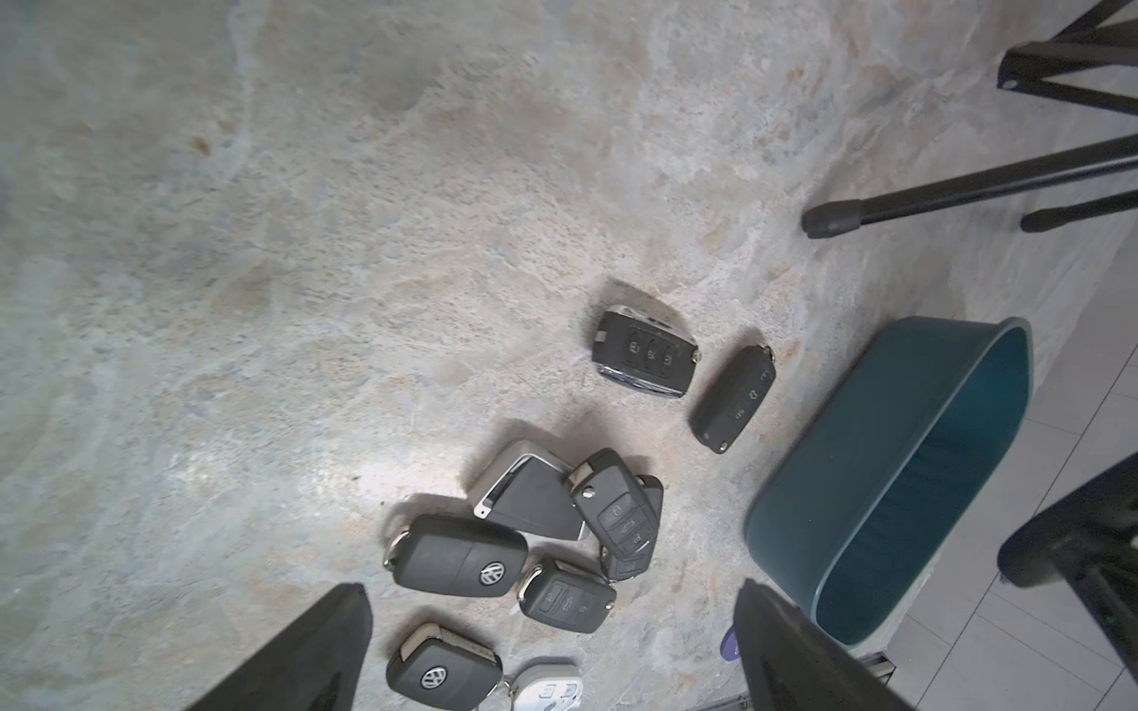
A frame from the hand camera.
Looking at the car key at (448,556), how wide is it (centimetres)?
=> The car key at (448,556) is roughly 3.5 cm across.
How long is the car key at (448,556), as best you can tell (centimetres)?
=> Measured along its longest side, the car key at (448,556) is about 6.6 cm.
Which is more close to camera, the car key at (448,556) or the dark teal storage box at (859,507)?
=> Checking the car key at (448,556) against the dark teal storage box at (859,507), the one with less depth is the car key.
